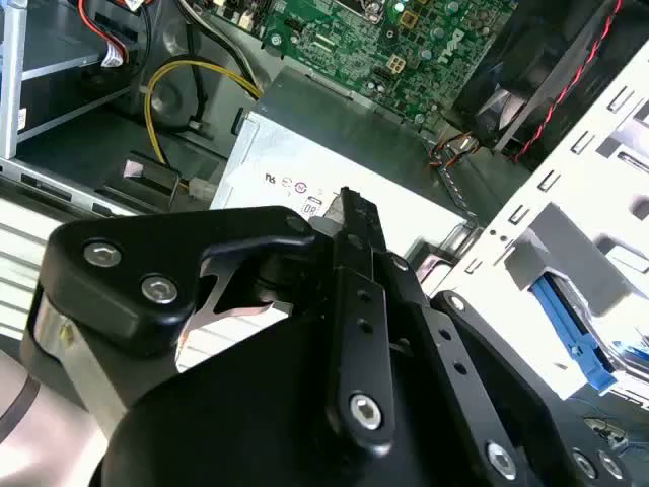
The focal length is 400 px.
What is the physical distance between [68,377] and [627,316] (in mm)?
324

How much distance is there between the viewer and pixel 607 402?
5.849 feet

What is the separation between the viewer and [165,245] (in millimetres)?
84

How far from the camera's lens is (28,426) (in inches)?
14.88

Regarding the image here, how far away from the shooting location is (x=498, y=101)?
0.232 metres

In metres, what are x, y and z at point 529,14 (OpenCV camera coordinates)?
(0.117, -0.129, 0.226)

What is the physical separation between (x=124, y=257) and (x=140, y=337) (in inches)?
0.67

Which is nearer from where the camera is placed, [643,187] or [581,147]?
[581,147]

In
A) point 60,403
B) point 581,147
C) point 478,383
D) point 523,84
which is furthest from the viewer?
point 60,403

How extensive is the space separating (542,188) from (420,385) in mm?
154

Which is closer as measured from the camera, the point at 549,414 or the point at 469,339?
the point at 549,414

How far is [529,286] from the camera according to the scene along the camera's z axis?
387mm

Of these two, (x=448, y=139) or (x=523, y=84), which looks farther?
(x=448, y=139)

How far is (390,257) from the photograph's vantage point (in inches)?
4.89

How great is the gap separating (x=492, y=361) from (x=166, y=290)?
0.079 metres

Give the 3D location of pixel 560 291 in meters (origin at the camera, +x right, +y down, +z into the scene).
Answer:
(0.214, 0.046, 0.360)

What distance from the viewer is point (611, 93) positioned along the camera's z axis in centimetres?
17.3

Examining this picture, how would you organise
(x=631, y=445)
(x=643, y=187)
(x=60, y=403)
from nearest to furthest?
(x=643, y=187) < (x=60, y=403) < (x=631, y=445)

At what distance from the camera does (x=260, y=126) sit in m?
0.202

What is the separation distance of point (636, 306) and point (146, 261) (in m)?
0.313

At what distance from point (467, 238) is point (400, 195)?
0.157ft

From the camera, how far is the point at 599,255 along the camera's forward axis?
0.305 m

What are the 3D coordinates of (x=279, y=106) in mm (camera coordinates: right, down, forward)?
(-25, -77, 228)
